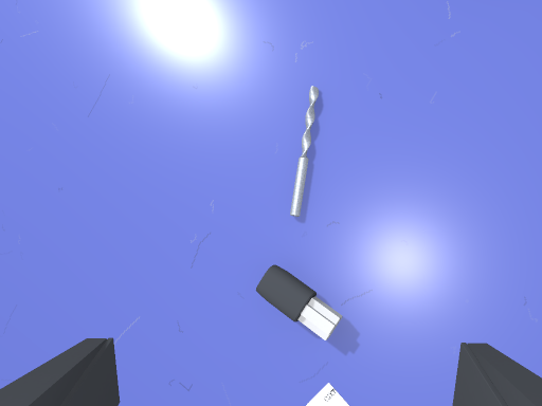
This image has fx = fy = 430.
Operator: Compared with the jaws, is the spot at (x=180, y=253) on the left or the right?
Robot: Left
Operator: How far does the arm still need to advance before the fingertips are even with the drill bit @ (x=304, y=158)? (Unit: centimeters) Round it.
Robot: Roughly 12 cm
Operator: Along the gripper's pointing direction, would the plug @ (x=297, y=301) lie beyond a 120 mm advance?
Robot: No
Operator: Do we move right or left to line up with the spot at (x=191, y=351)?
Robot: Left
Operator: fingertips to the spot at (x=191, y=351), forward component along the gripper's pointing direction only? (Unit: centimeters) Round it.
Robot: Roughly 10 cm
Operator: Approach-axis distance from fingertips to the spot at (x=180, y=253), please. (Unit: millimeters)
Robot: Roughly 121 mm
